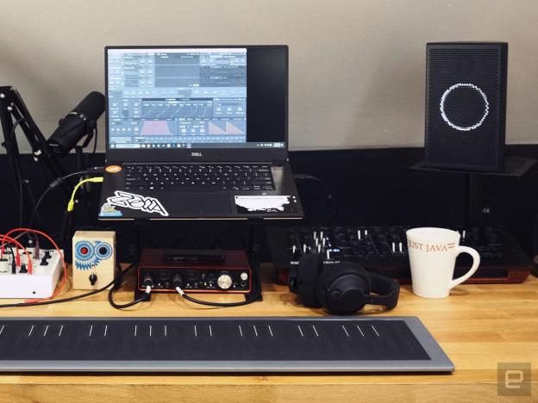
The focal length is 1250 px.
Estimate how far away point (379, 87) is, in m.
2.477
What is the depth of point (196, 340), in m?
1.956
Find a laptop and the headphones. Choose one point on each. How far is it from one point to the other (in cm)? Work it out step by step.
Laptop: pixel (197, 133), depth ≈ 230.2 cm
Headphones: pixel (340, 286), depth ≈ 205.3 cm
Gap in the image plane ≈ 35.3 cm
Depth gap = 230.2 − 205.3 = 24.9 cm
Distance = √(gap in the image plane² + depth gap²) = √(35.3² + 24.9²) = 43.2 cm
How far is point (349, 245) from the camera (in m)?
2.253
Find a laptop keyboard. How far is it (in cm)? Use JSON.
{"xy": [198, 177], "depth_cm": 226.3}
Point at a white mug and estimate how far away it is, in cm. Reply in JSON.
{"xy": [436, 261], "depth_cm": 214.5}
